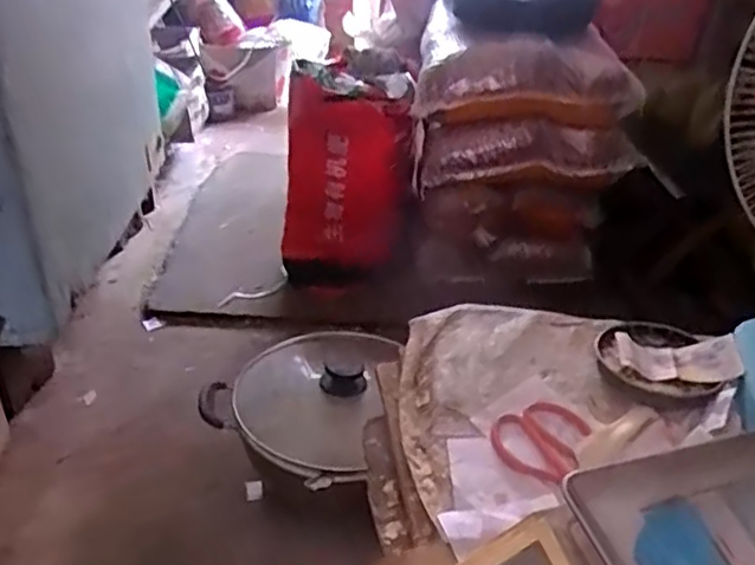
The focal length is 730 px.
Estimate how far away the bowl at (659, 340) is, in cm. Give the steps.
Edge pixels: (596, 359), (724, 385)
True size ≈ 14.5 cm
Size in the image = √((724 − 596)² + (385 − 359)²) = 131 px
Depth = focal length × true size / size in the image = 730 × 14.5 / 131 = 80.8 cm
